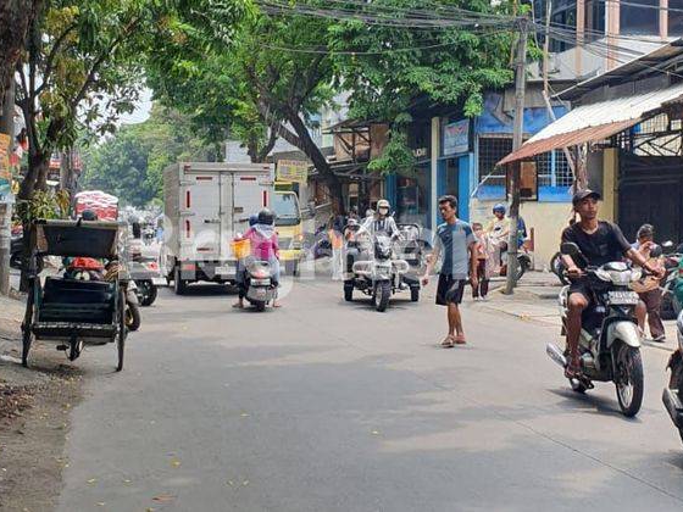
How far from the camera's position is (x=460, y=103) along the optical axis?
2988 cm

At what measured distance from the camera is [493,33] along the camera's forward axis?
1147 inches

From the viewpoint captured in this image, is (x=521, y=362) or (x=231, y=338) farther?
(x=231, y=338)

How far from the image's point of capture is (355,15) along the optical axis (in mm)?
27436

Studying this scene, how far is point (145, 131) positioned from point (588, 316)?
69.7 metres

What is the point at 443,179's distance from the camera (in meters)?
33.1

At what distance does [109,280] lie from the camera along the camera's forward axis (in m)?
10.8

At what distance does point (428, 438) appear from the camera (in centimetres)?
714

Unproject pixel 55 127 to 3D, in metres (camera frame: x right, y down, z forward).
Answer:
(-4.86, -2.19, 16.27)

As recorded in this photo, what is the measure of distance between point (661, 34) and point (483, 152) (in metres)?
6.52

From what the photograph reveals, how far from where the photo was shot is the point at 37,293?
10.2 meters

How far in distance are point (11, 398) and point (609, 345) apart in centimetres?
519

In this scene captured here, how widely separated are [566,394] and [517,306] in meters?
9.15

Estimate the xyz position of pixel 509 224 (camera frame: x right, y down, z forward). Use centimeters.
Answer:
(390, -72, 2262)

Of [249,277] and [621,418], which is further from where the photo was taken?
[249,277]

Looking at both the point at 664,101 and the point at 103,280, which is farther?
the point at 664,101

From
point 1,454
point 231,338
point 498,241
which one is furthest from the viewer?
point 498,241

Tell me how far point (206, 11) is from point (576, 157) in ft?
36.6

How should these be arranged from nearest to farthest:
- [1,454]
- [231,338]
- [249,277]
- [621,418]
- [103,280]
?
[1,454]
[621,418]
[103,280]
[231,338]
[249,277]

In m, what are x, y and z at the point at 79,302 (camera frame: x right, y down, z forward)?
(-2.84, 0.51, 10.41)

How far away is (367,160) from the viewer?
3825cm

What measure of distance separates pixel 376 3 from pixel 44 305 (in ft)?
68.5

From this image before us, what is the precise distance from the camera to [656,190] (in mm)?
22606
